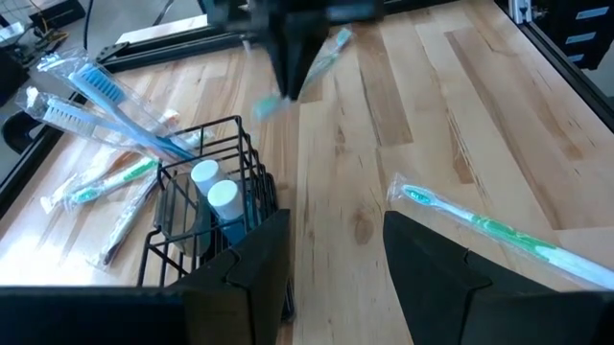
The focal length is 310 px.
Which of the spot at pixel <387, 65> and the spot at pixel <220, 78> is the camera farther from?
spot at pixel <220, 78>

The spot at pixel <349, 178> is how far from the camera (centimetres)? Just the number.
33.3

What's the depth of the spot at pixel <298, 18> in this frame (centimetres)? Just the number.
28.4

Of the two, the spot at pixel <102, 31> and the spot at pixel <59, 236>, which one is farther back?
spot at pixel <102, 31>

How far back from the lens is the spot at pixel <308, 194> (centimetres)? Just the number.
33.1

